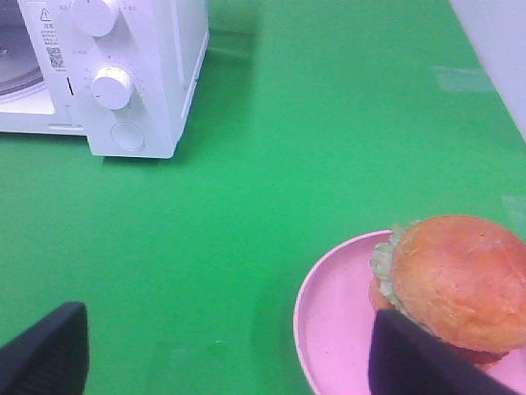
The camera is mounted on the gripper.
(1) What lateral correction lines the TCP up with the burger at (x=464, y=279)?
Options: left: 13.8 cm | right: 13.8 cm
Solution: right: 13.8 cm
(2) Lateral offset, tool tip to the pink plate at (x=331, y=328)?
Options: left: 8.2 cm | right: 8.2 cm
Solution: right: 8.2 cm
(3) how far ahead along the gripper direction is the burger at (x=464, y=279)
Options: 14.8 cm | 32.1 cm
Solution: 14.8 cm
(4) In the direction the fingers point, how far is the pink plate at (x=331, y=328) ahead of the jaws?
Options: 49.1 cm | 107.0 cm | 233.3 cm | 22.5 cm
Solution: 22.5 cm
